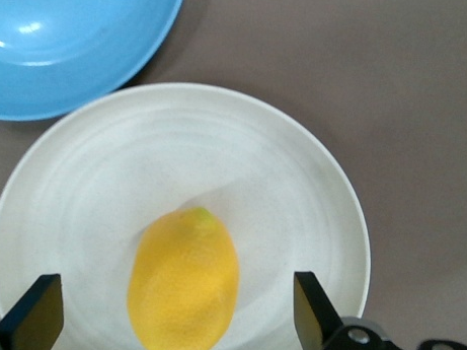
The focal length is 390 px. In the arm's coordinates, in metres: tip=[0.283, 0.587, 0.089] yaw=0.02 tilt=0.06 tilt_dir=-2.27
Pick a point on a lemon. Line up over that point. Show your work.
Lemon: pixel (182, 292)
Where the gripper would land: (185, 240)
Error right in the image ≈ -0.001 m
Error up in the image ≈ -0.022 m
Image right, in the arm's axes = (cos(yaw), sin(yaw)) = (cos(0.02), sin(0.02)) = (1.000, 0.020)
Image up, in the arm's axes = (-sin(yaw), cos(yaw)) = (-0.020, 1.000)
Move = error right · image right + error up · image up = -0.001 · (1.000, 0.020) + (-0.022) · (-0.020, 1.000) = (-0.001, -0.022) m
New position = tip + move = (0.283, 0.587) + (-0.001, -0.022) = (0.282, 0.565) m
Length of the move = √((-0.001)² + (-0.022)²) = 0.022 m
Lined up to begin with (within 0.02 m)? 0.022 ≥ 0.02, so no
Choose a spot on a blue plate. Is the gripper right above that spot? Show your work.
Blue plate: pixel (24, 2)
Where the gripper would land: (185, 240)
Error right in the image ≈ -0.095 m
Error up in the image ≈ 0.127 m
Image right, in the arm's axes = (cos(yaw), sin(yaw)) = (cos(0.02), sin(0.02)) = (1.000, 0.020)
Image up, in the arm's axes = (-sin(yaw), cos(yaw)) = (-0.020, 1.000)
Move = error right · image right + error up · image up = -0.095 · (1.000, 0.020) + 0.127 · (-0.020, 1.000) = (-0.098, 0.125) m
New position = tip + move = (0.283, 0.587) + (-0.098, 0.125) = (0.185, 0.712) m
Length of the move = √((-0.098)² + 0.125²) = 0.159 m
Lined up (within 0.02 m)? 0.159 ≥ 0.02, so no
